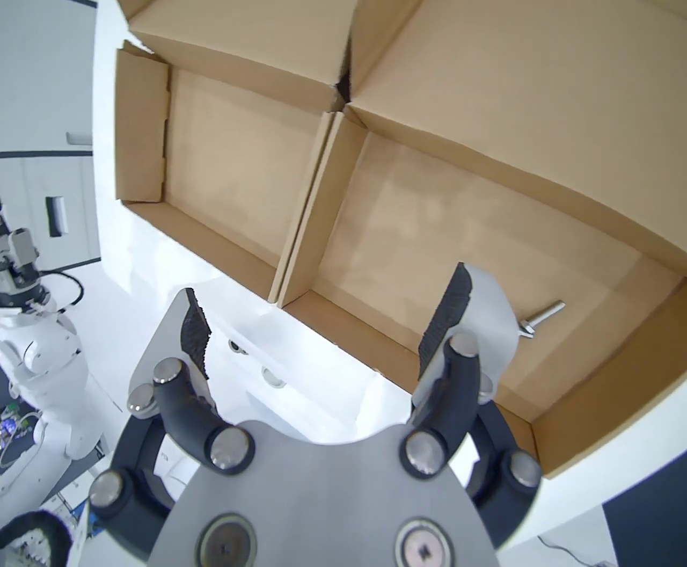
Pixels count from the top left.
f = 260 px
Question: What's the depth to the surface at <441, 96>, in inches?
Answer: I'd say 7.0in.

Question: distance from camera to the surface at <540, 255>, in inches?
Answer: That's 8.8in.

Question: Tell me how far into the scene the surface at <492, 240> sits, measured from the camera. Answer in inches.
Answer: 9.4in, roughly.

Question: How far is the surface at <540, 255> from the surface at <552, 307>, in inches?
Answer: I get 2.0in.

